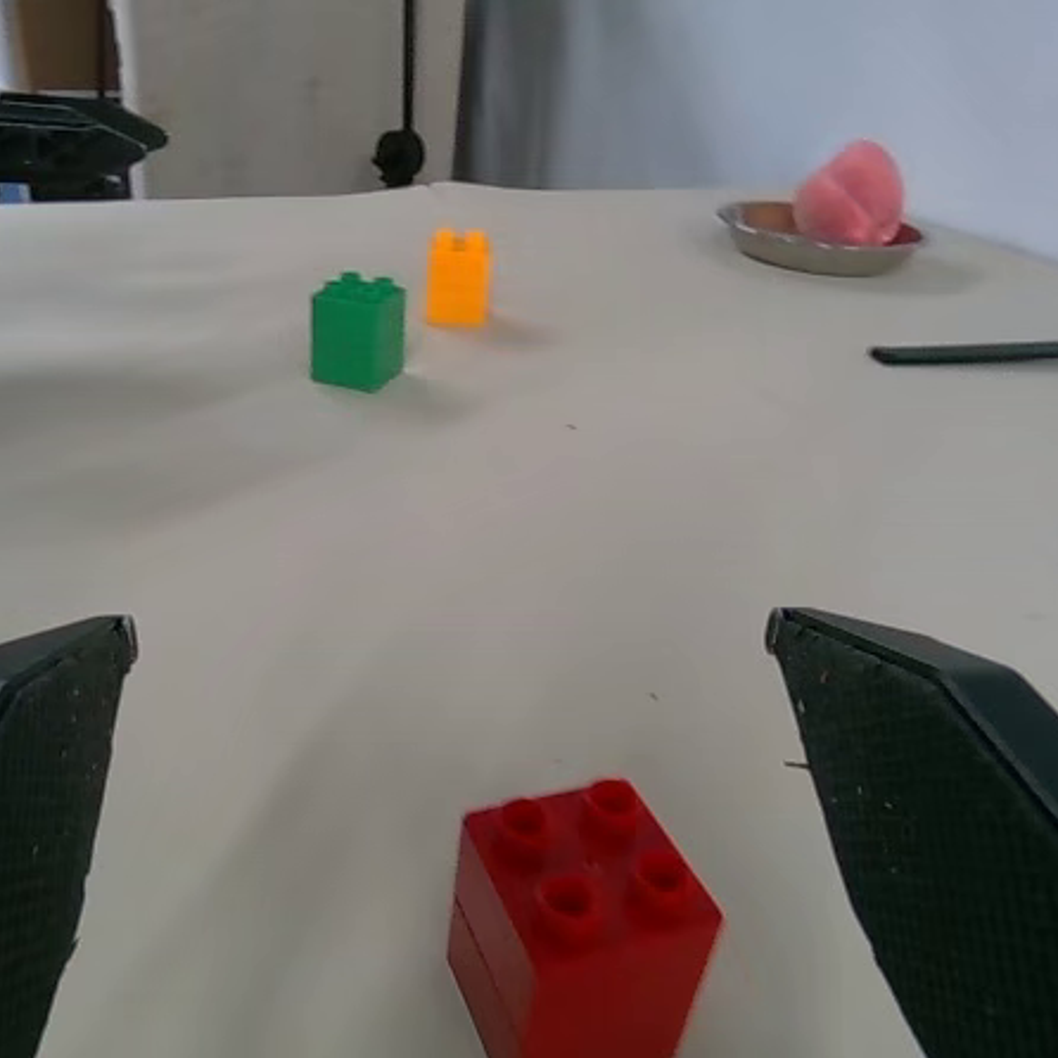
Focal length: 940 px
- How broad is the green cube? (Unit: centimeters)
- Roughly 4.1 centimeters.
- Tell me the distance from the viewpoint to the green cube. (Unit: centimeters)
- Around 38.8 centimeters.
